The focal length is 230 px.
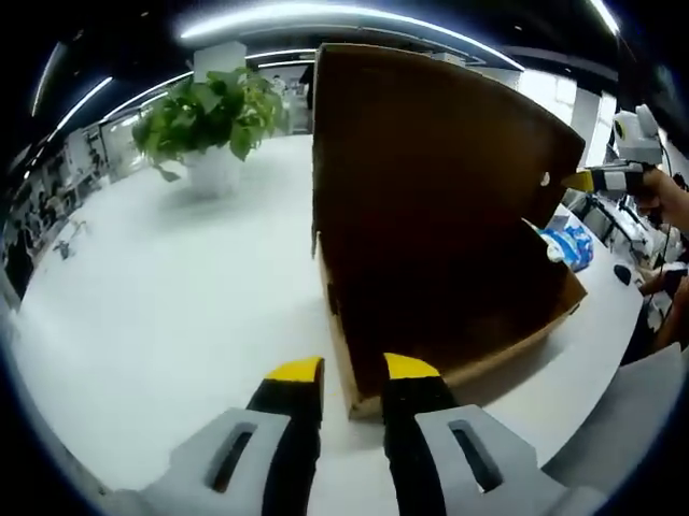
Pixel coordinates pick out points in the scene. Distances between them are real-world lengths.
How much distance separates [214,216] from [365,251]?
1.116 feet

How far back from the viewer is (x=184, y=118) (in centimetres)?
27.2

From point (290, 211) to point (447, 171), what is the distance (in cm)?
30.2

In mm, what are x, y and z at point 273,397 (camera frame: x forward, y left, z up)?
(73, 31, -56)

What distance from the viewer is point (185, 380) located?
0.17 m

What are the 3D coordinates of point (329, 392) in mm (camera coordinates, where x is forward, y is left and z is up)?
(181, 21, -126)

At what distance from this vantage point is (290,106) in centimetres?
242.2

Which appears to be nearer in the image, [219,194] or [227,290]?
[227,290]

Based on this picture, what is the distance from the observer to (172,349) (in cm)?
18.7

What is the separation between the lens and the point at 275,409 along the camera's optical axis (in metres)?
0.07

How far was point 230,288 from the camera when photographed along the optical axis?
0.867ft

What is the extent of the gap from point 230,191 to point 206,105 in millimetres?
235

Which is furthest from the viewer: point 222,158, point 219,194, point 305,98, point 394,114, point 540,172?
point 305,98

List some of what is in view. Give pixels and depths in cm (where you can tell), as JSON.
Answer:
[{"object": "white table", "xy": [162, 280], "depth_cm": 26.1}, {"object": "brown cardboard shoe box", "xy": [473, 360]}, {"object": "potted plant", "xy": [210, 113]}]

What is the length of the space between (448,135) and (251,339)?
0.28 metres

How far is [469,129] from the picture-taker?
0.16 m

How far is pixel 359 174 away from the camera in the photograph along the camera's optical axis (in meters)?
0.17

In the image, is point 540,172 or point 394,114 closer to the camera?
point 394,114
